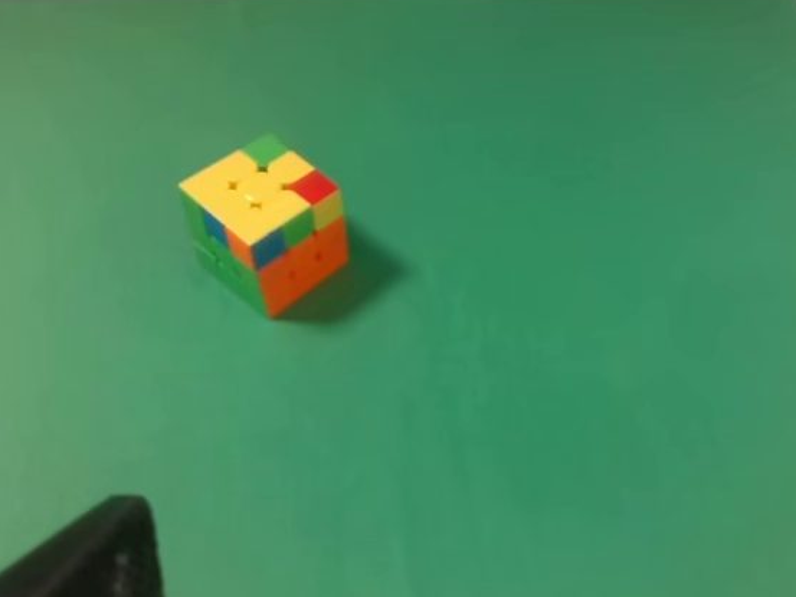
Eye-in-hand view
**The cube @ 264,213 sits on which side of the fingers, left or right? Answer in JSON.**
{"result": "left"}

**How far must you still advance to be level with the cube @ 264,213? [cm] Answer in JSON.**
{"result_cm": 29.6}

